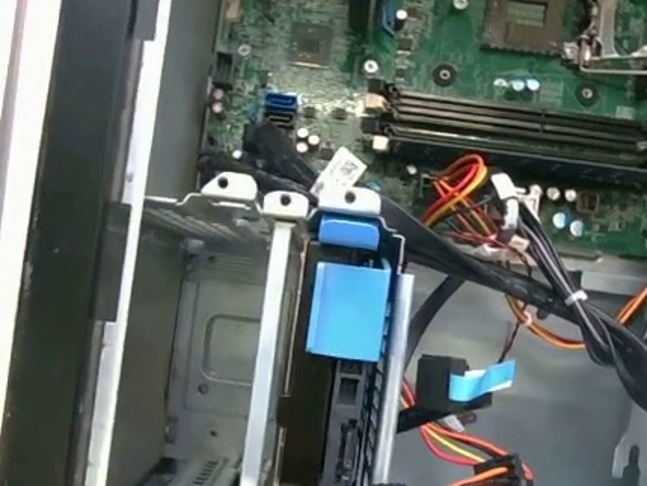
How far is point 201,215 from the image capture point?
7.88 inches

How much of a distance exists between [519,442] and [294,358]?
20.1 cm

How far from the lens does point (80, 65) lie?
0.156 m

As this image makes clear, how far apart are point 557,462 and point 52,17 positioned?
370 millimetres

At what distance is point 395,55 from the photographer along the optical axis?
0.317 meters

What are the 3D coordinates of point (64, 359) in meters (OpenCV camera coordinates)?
(-0.066, 0.030, 0.150)

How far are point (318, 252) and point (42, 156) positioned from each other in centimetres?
7.7

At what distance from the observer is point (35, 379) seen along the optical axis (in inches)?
5.88

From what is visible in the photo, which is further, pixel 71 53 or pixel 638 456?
pixel 638 456

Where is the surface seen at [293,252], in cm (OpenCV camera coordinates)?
(-0.9, 0.3, 17.7)

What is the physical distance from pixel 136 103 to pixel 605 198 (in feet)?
0.805

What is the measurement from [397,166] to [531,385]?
0.138m

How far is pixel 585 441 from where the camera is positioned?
317mm

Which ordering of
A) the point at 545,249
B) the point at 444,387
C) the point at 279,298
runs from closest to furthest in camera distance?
the point at 444,387
the point at 279,298
the point at 545,249

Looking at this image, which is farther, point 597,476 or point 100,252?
point 597,476

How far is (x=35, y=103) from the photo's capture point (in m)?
0.334

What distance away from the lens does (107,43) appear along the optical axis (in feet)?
0.514

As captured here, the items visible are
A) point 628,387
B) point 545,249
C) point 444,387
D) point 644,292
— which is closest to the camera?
point 444,387

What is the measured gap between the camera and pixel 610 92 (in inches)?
12.40

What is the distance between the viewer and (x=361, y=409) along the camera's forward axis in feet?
0.561

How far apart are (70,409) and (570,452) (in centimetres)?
27.0

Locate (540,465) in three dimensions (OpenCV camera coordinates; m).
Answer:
(0.118, 0.121, 0.317)
